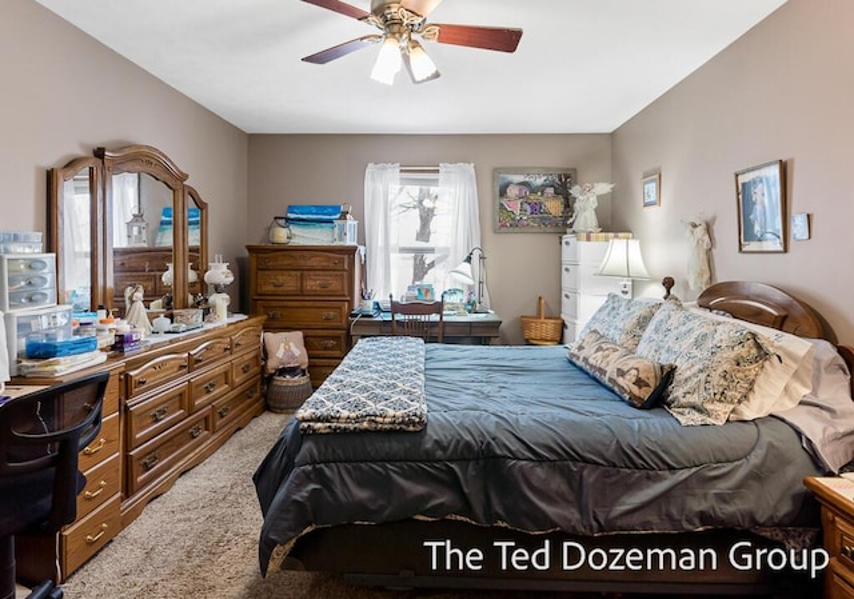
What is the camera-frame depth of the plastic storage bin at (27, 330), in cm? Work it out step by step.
Edges: (16, 309), (16, 375)
Real span parallel to the image plane ≈ 27.5 cm
Span in the image = 375 - 309 = 66 px
Focal length ≈ 460 px
Distance from the camera = focal length · real span / span in the image = 460 · 27.5 / 66 = 191.7 cm
